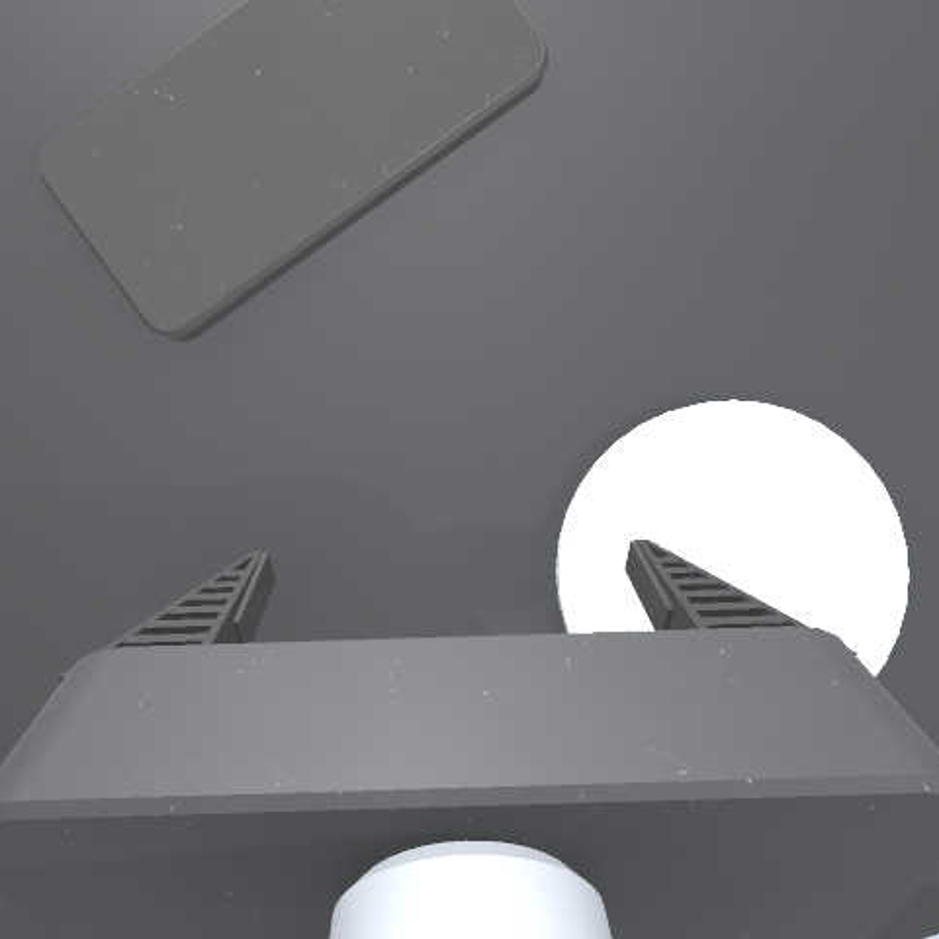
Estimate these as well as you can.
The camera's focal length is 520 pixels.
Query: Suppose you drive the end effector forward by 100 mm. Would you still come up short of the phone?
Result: no
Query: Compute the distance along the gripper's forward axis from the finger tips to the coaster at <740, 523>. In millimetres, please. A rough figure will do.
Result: 7 mm
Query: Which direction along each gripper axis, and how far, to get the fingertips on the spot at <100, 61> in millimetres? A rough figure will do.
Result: left: 105 mm; up: 126 mm; forward: 85 mm
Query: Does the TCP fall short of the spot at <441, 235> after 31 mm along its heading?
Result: yes
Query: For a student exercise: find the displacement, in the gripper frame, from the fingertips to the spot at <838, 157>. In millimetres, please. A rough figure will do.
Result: right: 119 mm; up: 100 mm; forward: 66 mm
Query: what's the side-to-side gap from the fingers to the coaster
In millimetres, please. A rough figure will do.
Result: right: 86 mm
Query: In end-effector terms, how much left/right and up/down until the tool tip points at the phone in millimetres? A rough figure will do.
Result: left: 49 mm; up: 105 mm
